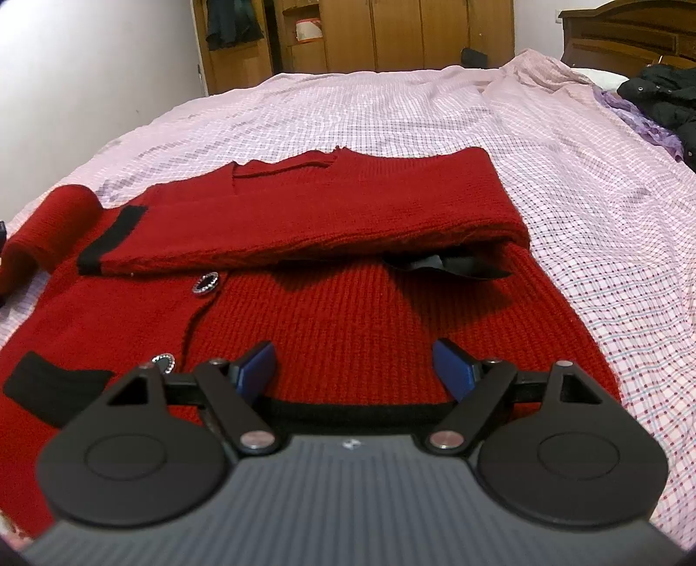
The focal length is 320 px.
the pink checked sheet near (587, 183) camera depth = 301 mm
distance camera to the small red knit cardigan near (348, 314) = 177 mm
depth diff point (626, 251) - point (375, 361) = 48 mm
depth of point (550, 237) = 220 mm
